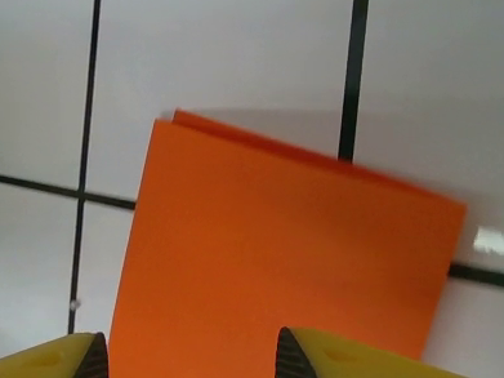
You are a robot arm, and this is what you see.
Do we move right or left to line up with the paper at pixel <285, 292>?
Right.
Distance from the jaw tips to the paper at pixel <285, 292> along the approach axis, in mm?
Around 38 millimetres.
